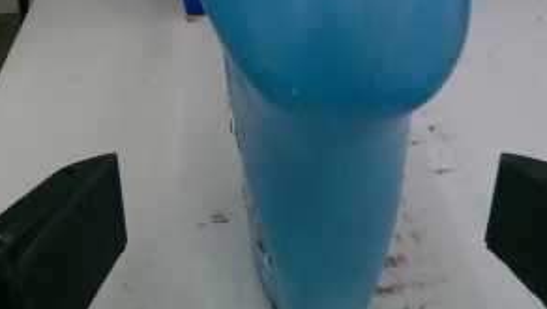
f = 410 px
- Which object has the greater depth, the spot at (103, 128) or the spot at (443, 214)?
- the spot at (103, 128)
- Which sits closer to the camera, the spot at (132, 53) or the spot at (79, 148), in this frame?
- the spot at (79, 148)
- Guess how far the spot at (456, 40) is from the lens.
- 6.6cm
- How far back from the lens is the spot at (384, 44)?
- 6.2cm
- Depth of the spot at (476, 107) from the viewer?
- 25.4cm
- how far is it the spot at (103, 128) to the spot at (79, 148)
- 2.0cm
